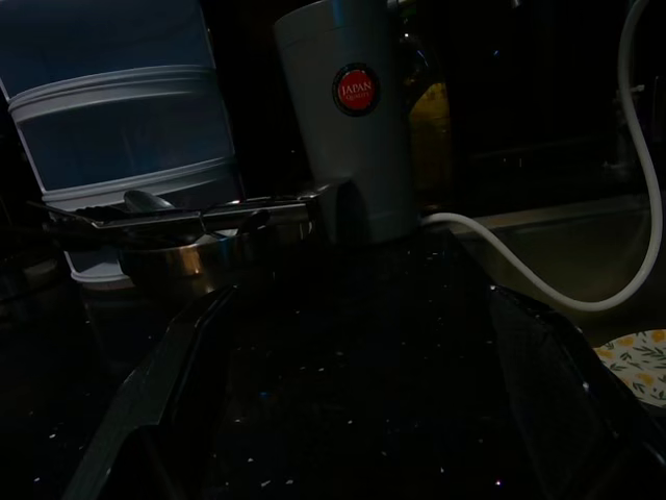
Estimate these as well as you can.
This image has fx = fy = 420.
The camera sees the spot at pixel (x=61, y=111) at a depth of 0.396 meters.
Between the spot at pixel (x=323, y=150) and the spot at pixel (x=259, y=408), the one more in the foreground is the spot at pixel (x=259, y=408).
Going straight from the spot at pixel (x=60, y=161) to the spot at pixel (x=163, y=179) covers 0.110 meters.
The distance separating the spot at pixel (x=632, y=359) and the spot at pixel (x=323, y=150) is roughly 0.418 meters.
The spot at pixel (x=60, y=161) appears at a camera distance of 0.419 meters.
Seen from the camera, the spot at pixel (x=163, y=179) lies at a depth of 0.419 meters.
